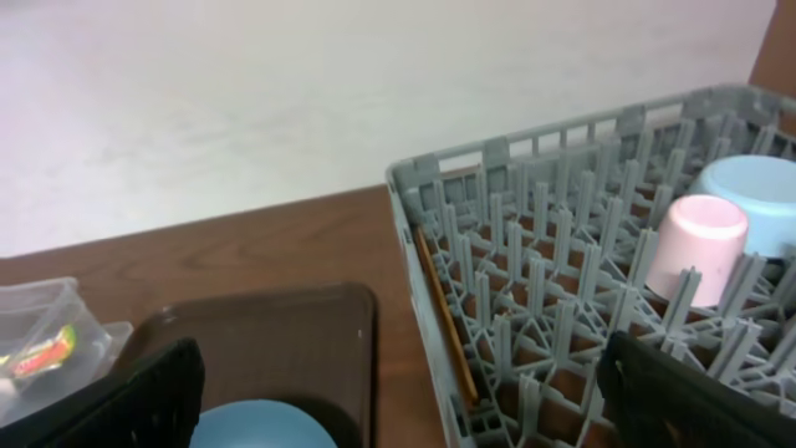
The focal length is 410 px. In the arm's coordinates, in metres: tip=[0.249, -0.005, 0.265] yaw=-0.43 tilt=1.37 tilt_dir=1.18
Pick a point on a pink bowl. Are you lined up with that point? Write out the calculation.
Pink bowl: pixel (699, 245)
Going straight down, the gripper lands: below the image
Offset right in the image ≈ 0.224 m
Offset up in the image ≈ 0.204 m
Image right, in the arm's axes = (cos(yaw), sin(yaw)) = (cos(-0.43), sin(-0.43)) = (0.909, -0.417)
Image up, in the arm's axes = (-sin(yaw), cos(yaw)) = (0.417, 0.909)
Move = offset right * image right + offset up * image up = 0.224 * (0.909, -0.417) + 0.204 * (0.417, 0.909) = (0.289, 0.092) m
New position = tip + move = (0.249, -0.005) + (0.289, 0.092) = (0.538, 0.087) m
Distance to move = sqrt(0.289^2 + 0.092^2) = 0.303 m
Lined up (within 0.02 m)? 0.303 >= 0.02, so no
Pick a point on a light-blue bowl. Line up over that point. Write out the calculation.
Light-blue bowl: pixel (761, 187)
Going straight down, the gripper lands: below the image
Offset right in the image ≈ 0.311 m
Offset up in the image ≈ 0.262 m
Image right, in the arm's axes = (cos(yaw), sin(yaw)) = (cos(-0.43), sin(-0.43)) = (0.909, -0.417)
Image up, in the arm's axes = (-sin(yaw), cos(yaw)) = (0.417, 0.909)
Move = offset right * image right + offset up * image up = 0.311 * (0.909, -0.417) + 0.262 * (0.417, 0.909) = (0.392, 0.108) m
New position = tip + move = (0.249, -0.005) + (0.392, 0.108) = (0.641, 0.103) m
Distance to move = sqrt(0.392^2 + 0.108^2) = 0.407 m
Lined up before the move (within 0.02 m)? 0.407 >= 0.02, so no
